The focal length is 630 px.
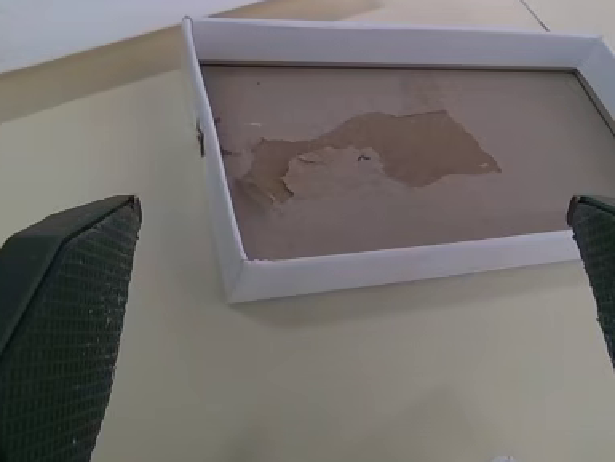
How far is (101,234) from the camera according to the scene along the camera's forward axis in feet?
0.27

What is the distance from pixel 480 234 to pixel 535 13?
0.507 ft

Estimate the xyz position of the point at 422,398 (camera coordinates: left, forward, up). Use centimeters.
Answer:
(-3.2, 18.0, -4.6)

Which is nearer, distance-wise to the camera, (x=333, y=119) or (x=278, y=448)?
(x=278, y=448)

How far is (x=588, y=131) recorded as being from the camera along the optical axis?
0.873 feet

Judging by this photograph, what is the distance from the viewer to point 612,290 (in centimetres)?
9.1

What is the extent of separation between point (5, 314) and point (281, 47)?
0.18 m

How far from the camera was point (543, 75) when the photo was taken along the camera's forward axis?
0.28 metres

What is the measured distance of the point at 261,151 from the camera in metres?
0.21

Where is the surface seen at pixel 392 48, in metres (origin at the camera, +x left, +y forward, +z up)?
(-0.033, 0.244, 0.072)

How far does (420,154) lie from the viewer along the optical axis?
231 millimetres

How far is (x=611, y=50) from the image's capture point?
27.5 cm

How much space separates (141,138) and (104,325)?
0.13 m

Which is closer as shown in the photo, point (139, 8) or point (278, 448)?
point (278, 448)

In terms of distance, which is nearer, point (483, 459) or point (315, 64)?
point (483, 459)

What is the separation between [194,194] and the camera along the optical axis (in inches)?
7.74

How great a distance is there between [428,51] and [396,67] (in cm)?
1.4

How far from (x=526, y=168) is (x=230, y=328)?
5.38 inches

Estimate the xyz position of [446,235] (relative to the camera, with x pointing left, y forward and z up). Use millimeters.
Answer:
(-47, 214, -1)

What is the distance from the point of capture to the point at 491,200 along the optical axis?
0.23 m

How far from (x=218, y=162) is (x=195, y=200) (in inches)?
0.83
